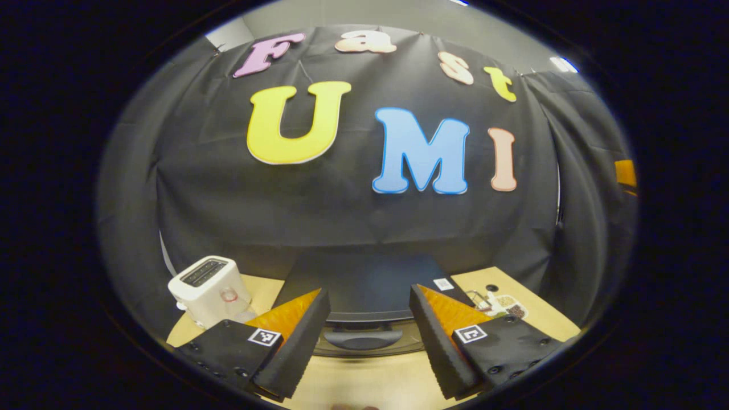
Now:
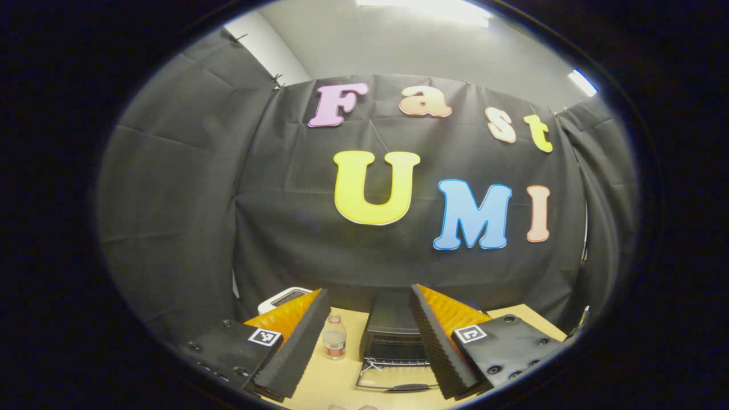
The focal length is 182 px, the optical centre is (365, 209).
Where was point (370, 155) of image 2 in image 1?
[291, 89]
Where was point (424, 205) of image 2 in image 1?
[357, 138]
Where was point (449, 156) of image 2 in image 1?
[390, 88]
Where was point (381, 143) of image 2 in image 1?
[307, 77]
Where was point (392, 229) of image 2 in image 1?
[319, 170]
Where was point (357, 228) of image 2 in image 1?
[276, 172]
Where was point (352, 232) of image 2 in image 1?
[268, 178]
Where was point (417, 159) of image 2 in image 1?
[347, 87]
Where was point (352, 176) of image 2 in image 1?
[268, 113]
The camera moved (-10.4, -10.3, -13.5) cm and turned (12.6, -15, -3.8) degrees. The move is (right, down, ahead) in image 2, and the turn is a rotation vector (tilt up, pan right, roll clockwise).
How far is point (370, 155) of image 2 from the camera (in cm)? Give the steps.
In image 1: (291, 89)
Lens distortion: too large to triangulate
Depth by eye ≈ 71.5 cm
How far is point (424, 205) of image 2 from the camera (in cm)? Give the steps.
In image 1: (357, 138)
Lens distortion: too large to triangulate
Depth by eye ≈ 67.3 cm
